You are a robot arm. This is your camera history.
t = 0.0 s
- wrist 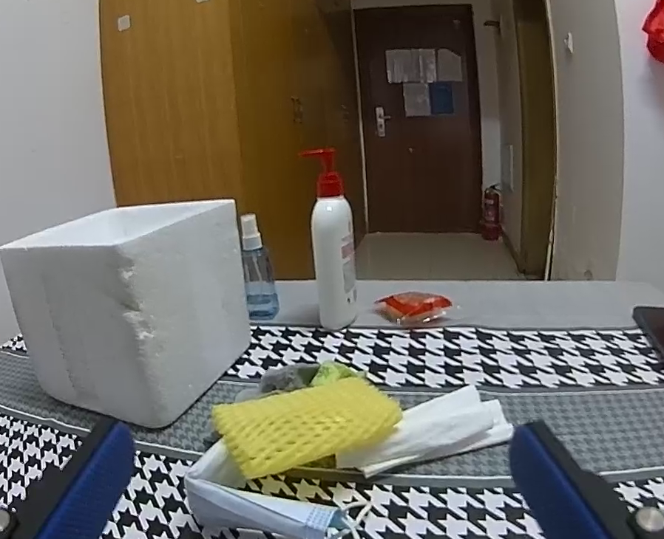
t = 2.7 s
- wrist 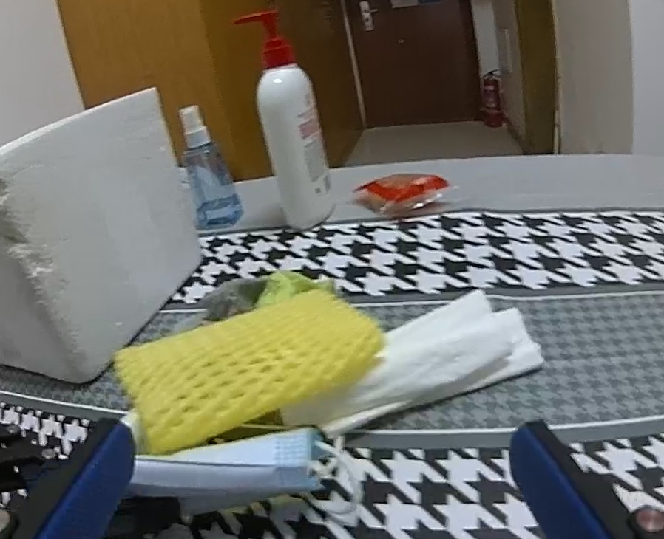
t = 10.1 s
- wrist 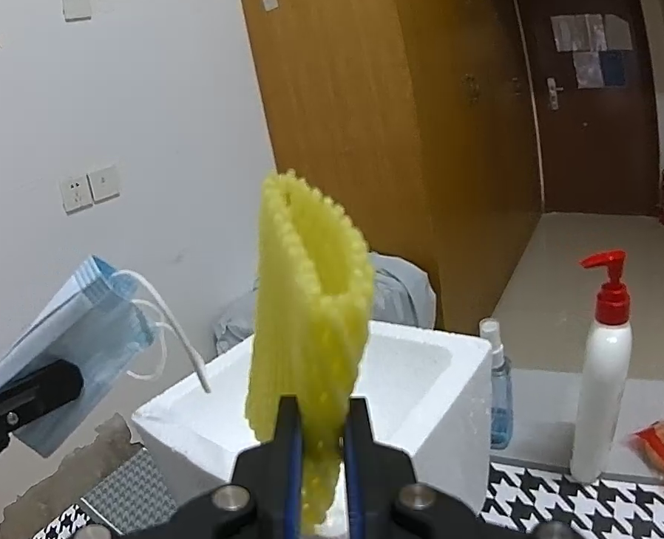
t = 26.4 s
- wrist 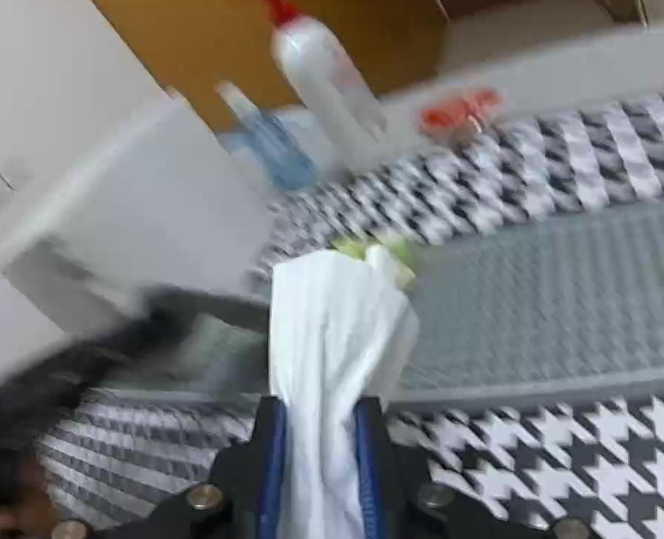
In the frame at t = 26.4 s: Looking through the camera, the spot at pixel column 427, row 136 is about 39.7 centimetres away.
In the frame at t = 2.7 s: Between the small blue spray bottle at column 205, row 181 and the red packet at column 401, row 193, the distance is 19.7 centimetres.
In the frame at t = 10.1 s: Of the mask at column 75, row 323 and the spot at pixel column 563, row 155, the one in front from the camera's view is the mask at column 75, row 323.
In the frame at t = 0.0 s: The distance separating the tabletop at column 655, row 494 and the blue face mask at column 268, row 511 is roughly 25.1 centimetres.
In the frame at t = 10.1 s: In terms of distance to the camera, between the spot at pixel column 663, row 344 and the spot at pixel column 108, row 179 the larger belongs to the spot at pixel column 663, row 344.
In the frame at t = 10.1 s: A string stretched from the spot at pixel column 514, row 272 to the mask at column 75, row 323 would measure 268.2 centimetres.
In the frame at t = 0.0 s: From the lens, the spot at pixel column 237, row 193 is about 158.3 centimetres away.
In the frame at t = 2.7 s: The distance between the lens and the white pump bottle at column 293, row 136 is 37.0 centimetres.
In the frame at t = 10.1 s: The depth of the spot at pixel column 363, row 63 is 133.1 centimetres.
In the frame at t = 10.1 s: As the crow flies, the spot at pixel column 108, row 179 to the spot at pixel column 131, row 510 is 96.9 centimetres.
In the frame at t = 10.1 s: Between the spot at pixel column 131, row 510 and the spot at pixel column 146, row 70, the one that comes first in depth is the spot at pixel column 131, row 510.
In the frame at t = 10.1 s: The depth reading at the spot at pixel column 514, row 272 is 256.6 centimetres.
